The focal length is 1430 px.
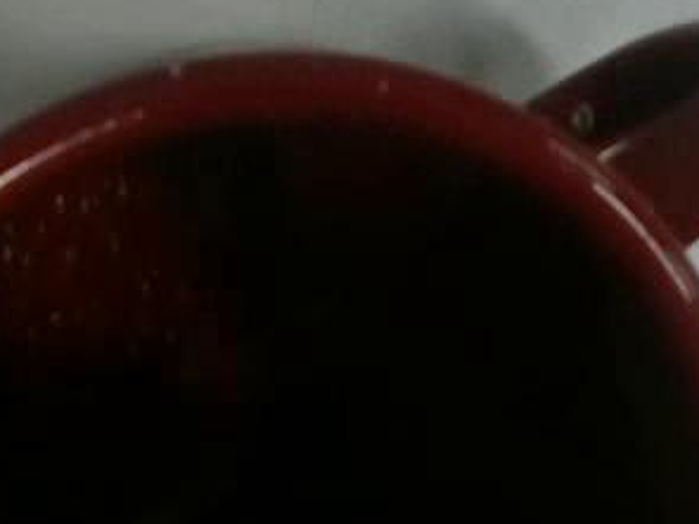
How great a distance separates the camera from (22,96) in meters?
0.23

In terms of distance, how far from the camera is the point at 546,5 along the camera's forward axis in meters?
0.23

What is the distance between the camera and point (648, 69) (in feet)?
0.59

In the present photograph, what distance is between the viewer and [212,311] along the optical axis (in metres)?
0.19

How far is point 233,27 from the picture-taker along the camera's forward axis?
0.23m

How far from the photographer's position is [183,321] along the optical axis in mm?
193

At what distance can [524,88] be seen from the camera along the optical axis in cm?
23.4

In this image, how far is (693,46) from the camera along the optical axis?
0.593 ft

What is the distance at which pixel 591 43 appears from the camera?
9.17 inches
